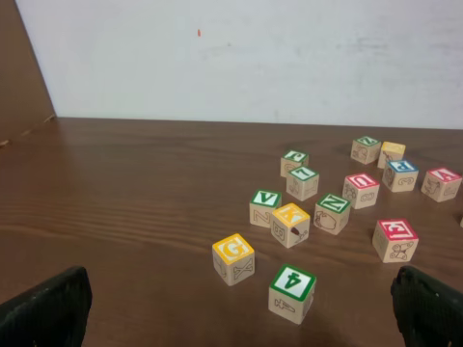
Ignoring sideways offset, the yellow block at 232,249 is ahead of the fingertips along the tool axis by 0.159 meters.
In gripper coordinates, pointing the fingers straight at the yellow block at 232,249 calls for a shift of 0.004 meters left and 0.118 meters down.
